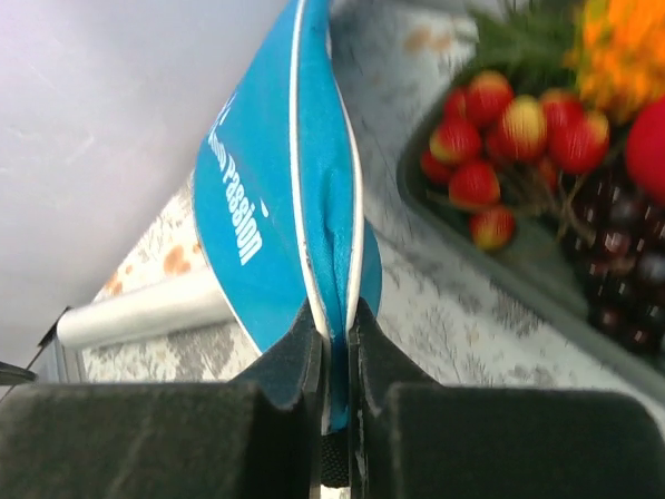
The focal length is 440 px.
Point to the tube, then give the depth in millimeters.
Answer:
(143, 310), 544 millimeters

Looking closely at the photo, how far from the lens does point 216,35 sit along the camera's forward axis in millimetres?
665

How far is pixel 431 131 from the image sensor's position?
0.383 metres

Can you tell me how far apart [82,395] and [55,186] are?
746 mm

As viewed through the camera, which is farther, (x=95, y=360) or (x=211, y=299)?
(x=95, y=360)

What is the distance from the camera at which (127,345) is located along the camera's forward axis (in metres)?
0.635

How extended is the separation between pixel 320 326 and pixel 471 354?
26.7cm

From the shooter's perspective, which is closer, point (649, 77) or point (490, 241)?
point (649, 77)

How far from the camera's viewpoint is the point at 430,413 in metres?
0.032

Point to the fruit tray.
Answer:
(520, 270)

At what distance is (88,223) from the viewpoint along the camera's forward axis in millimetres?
712

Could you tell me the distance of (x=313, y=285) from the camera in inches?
4.62

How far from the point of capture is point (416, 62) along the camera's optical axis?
1.688 ft

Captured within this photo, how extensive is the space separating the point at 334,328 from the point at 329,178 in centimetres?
4.7

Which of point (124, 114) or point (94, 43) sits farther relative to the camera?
point (124, 114)

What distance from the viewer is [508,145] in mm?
305

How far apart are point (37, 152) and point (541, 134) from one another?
65.4 centimetres

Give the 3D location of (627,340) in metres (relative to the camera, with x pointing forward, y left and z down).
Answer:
(0.261, -0.181, 0.056)

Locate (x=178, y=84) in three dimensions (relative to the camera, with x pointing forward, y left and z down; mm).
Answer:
(673, 236, -254)
